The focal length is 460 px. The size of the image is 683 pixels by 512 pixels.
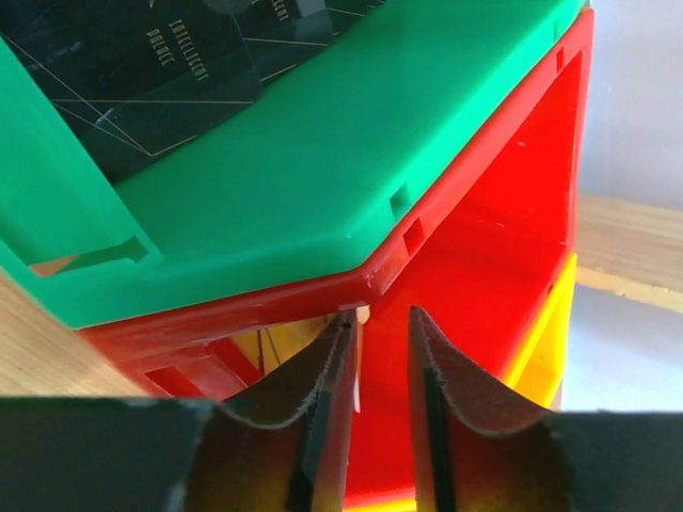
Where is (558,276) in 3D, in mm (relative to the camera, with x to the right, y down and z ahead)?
(108, 10, 220)

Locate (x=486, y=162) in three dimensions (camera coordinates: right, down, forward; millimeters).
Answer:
(38, -24, 118)

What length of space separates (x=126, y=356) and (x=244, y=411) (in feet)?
0.158

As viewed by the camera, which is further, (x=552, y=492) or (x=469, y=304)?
(x=469, y=304)

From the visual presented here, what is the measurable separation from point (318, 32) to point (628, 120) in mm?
403

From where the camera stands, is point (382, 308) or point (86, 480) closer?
point (86, 480)

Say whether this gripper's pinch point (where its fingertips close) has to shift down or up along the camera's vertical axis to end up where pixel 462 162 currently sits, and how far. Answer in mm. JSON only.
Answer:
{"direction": "up", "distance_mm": 42}

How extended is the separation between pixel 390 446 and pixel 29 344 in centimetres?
12.3

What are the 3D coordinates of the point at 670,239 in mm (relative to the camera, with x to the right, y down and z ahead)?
(263, -13, 343)

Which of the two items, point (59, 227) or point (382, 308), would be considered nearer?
point (59, 227)

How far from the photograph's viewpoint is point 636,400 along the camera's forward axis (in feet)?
2.362

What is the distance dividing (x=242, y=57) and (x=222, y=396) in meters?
0.090

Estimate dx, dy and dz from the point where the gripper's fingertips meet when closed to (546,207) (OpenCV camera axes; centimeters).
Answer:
(8.6, -4.2, 6.5)

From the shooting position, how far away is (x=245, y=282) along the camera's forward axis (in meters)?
0.091

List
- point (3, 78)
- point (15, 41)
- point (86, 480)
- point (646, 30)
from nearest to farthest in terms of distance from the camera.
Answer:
point (86, 480), point (3, 78), point (15, 41), point (646, 30)

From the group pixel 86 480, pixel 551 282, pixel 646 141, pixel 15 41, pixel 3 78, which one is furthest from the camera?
pixel 646 141

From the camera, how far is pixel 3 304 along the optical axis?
0.118m

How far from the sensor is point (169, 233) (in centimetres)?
9.8

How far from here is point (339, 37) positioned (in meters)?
0.152

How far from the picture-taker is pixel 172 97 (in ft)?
0.397

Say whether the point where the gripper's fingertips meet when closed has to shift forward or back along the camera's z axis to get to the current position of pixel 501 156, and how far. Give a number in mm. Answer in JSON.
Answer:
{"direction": "forward", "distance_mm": 61}

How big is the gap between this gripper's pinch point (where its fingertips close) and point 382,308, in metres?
0.077

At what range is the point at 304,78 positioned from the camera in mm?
137

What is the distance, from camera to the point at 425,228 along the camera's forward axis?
0.336 ft

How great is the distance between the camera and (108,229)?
0.087 m

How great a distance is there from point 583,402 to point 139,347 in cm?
90.4
